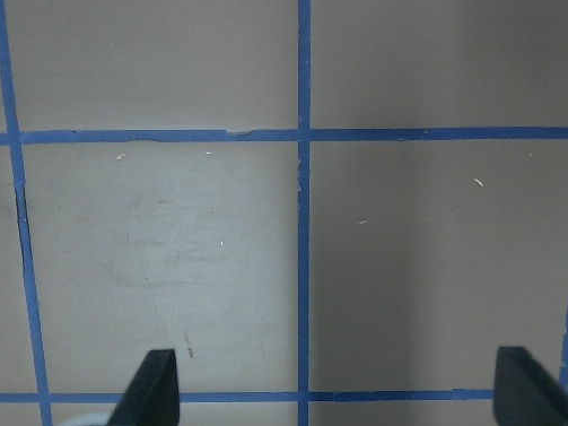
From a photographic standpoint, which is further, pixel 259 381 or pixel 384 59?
pixel 259 381

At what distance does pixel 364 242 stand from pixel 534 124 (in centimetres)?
16.9

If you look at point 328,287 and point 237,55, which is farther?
point 328,287

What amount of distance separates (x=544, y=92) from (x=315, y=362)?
299 mm

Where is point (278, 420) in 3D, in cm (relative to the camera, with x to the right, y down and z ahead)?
(-0.5, 19.2, 48.2)

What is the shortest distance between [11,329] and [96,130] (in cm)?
19.5

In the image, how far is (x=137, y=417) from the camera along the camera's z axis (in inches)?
4.31

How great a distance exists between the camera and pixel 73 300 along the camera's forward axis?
0.464 m

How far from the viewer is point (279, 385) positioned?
476mm

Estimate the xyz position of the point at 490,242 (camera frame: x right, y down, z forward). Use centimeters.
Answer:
(17.7, 2.5, 44.8)

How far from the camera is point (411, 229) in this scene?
1.467 feet

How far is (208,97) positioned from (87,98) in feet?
0.319

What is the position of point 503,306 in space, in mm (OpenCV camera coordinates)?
(193, 83, 459)

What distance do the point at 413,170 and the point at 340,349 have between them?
6.73 inches

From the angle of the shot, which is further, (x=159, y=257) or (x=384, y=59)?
(x=159, y=257)

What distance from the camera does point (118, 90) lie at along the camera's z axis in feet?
1.412

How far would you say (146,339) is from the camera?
47.0 centimetres

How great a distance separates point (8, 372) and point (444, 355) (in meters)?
0.394

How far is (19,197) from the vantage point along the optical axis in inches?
17.63

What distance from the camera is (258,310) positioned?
0.463 m

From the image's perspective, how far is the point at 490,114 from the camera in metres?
0.429
